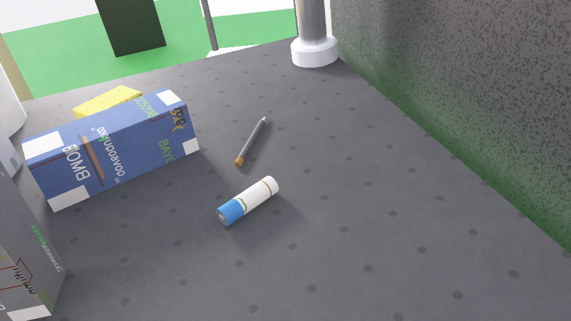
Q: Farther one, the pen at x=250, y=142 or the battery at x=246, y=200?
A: The pen
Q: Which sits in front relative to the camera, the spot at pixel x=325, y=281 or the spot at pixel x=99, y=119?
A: The spot at pixel x=325, y=281
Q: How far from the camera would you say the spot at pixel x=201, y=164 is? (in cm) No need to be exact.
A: 56 centimeters
